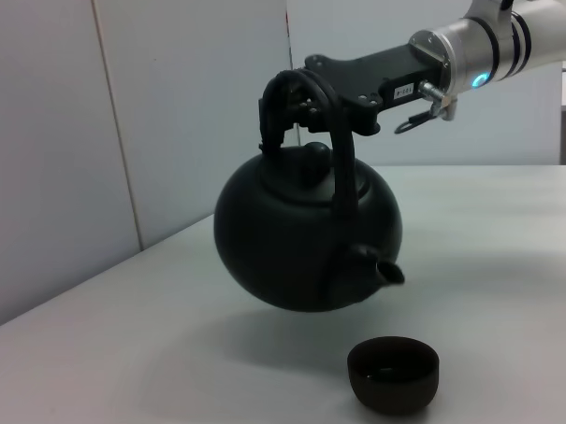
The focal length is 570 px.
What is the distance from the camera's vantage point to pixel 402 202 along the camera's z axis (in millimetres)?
718

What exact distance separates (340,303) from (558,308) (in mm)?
180

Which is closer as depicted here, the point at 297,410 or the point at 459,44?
the point at 297,410

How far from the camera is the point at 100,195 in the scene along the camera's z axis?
60.2cm

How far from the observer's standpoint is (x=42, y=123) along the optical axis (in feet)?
1.764

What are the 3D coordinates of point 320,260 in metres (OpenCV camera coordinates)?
(0.022, 0.028, 0.329)

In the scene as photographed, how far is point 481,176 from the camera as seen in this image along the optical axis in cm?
78.7

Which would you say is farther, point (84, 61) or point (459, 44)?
point (84, 61)

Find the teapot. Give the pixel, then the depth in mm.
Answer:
(307,235), 329 mm

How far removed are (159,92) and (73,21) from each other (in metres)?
0.132

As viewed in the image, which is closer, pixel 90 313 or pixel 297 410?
pixel 297 410

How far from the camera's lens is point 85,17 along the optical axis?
0.573 metres

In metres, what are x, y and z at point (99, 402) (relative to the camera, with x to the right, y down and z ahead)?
(-0.118, 0.124, 0.370)

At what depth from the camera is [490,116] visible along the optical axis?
831 mm

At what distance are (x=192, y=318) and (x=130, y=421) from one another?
0.437 feet

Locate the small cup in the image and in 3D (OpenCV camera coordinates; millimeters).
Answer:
(394, 374), at (67, 98, 346)

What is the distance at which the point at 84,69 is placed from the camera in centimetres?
57.6

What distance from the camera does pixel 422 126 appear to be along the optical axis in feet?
2.879

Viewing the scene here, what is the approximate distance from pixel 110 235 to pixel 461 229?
374 mm
